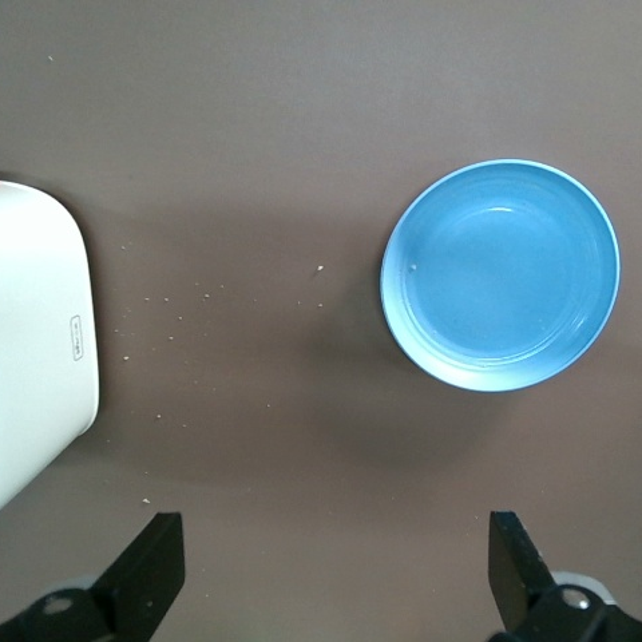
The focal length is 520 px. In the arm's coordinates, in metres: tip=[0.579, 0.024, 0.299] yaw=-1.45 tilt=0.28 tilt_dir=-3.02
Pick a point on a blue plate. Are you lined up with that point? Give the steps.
Blue plate: at (502, 266)
Spot straight below the gripper: (357, 272)
Offset right in the image ≈ 0.124 m
Offset up in the image ≈ 0.004 m
Image right, in the arm's axes = (cos(yaw), sin(yaw)) = (cos(-1.45), sin(-1.45)) = (0.121, -0.993)
Image up, in the arm's axes = (-sin(yaw), cos(yaw)) = (0.993, 0.121)
Move = offset right · image right + offset up · image up = 0.124 · (0.121, -0.993) + 0.004 · (0.993, 0.121) = (0.019, -0.123) m
New position = tip + move = (0.579, 0.024) + (0.019, -0.123) = (0.598, -0.099) m
Length of the move = √(0.019² + (-0.123)²) = 0.124 m
Lined up (within 0.02 m)? 0.124 ≥ 0.02, so no
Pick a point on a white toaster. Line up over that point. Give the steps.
White toaster: at (16, 333)
Spot straight below the gripper: (357, 272)
Offset right in the image ≈ -0.227 m
Offset up in the image ≈ -0.005 m
Image right, in the arm's axes = (cos(yaw), sin(yaw)) = (cos(-1.45), sin(-1.45)) = (0.121, -0.993)
Image up, in the arm's axes = (-sin(yaw), cos(yaw)) = (0.993, 0.121)
Move = offset right · image right + offset up · image up = -0.227 · (0.121, -0.993) + (-0.005) · (0.993, 0.121) = (-0.032, 0.225) m
New position = tip + move = (0.579, 0.024) + (-0.032, 0.225) = (0.547, 0.249) m
Length of the move = √((-0.032)² + 0.225²) = 0.227 m
Lined up before moving (within 0.02 m)? 0.227 ≥ 0.02, so no
